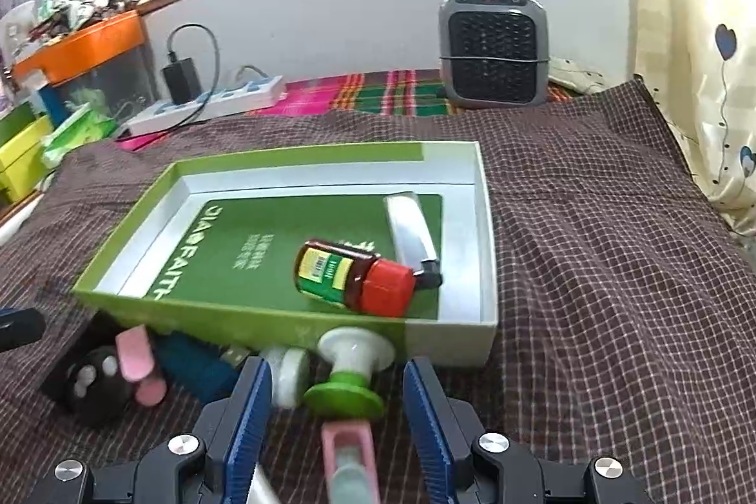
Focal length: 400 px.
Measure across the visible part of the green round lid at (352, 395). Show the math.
True span ~ 3.0 cm
Endpoints: (305, 393), (380, 397)
Span in pixels = sqrt((380 - 305)**2 + (397 - 393)**2) = 75 px
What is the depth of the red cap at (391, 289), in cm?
18.0
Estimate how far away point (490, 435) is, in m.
0.08
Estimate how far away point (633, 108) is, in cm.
28.2
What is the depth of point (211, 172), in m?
0.31
